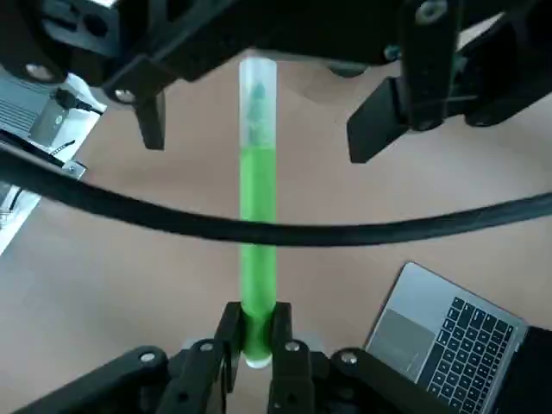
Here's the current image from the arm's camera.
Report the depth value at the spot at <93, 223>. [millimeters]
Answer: 581 millimeters
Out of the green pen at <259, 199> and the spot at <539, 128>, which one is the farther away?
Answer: The spot at <539, 128>
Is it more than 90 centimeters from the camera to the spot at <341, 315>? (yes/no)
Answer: No
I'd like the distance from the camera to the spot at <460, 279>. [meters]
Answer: 0.544 meters
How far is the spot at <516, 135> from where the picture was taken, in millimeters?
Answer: 582 millimeters
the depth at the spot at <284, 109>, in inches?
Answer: 23.9 inches
